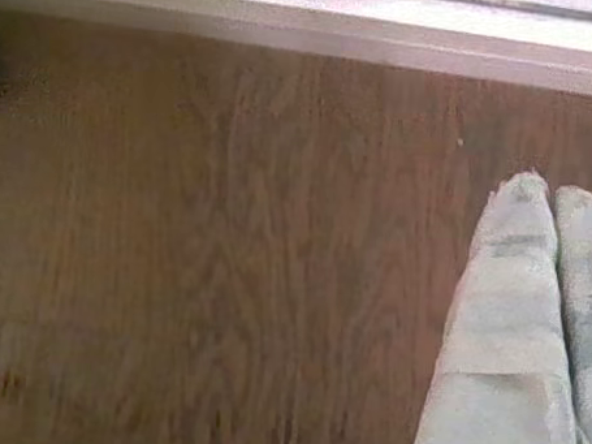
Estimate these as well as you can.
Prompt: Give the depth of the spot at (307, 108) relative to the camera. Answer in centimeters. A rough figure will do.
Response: about 61 cm

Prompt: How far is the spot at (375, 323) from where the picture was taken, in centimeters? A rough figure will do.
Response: about 59 cm

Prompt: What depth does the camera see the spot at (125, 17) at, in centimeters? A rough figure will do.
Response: about 63 cm

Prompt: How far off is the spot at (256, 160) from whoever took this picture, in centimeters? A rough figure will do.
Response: about 61 cm

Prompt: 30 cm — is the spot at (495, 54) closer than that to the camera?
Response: no

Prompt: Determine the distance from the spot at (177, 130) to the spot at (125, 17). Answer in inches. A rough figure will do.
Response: about 3 in

